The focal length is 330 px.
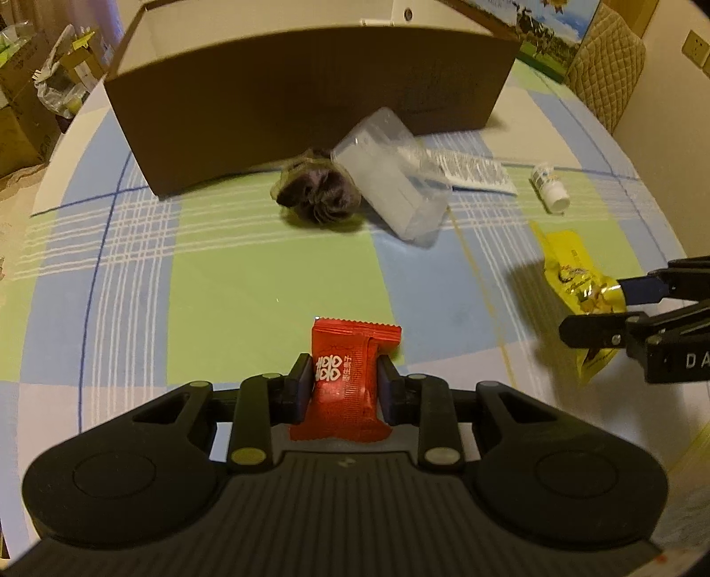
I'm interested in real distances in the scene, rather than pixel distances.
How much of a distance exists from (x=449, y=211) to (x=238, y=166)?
176 millimetres

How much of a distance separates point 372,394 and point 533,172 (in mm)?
275

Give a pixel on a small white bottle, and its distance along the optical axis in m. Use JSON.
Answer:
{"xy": [550, 188], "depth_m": 0.259}

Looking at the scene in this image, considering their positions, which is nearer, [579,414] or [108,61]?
[579,414]

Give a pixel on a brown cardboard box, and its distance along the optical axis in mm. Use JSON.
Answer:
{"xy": [306, 102], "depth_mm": 218}

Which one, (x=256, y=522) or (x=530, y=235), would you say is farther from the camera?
(x=530, y=235)

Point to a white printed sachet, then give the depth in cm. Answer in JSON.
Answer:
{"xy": [470, 171], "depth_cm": 27.3}

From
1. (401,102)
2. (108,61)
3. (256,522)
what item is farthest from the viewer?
(108,61)

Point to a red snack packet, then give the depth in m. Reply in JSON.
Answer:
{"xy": [350, 377], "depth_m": 0.144}

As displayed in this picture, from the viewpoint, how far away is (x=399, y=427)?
6.71 inches

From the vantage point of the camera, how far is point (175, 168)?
8.71 inches

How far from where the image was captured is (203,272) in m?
0.21

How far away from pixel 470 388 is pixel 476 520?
16.0cm

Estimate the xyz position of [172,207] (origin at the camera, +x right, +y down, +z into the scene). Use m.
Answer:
(-0.141, -0.060, 0.238)

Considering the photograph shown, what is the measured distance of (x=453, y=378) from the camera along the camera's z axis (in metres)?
0.19

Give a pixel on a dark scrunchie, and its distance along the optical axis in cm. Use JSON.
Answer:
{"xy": [317, 191], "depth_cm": 20.3}

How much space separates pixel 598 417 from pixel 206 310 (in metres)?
0.29

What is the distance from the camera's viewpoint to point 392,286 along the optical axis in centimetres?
22.0

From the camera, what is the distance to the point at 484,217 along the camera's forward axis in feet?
0.84

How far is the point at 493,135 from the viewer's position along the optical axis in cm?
31.5

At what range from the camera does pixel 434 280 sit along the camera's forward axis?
22.5cm

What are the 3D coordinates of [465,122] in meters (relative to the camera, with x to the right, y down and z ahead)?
(0.122, -0.164, 0.297)

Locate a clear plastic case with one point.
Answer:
(394, 186)
